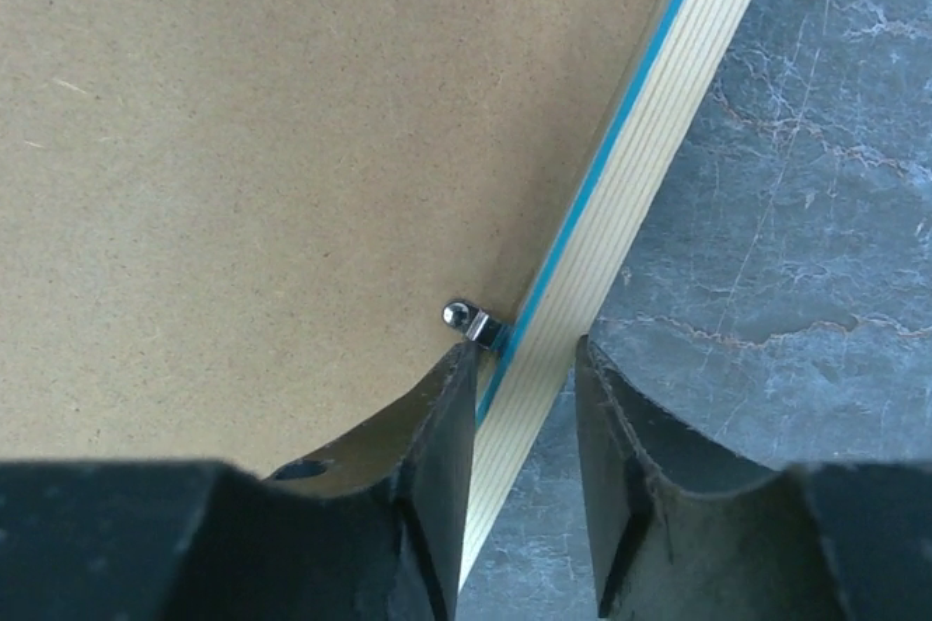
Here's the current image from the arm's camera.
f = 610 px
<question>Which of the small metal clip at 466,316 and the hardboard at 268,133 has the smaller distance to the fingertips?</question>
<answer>the small metal clip</answer>
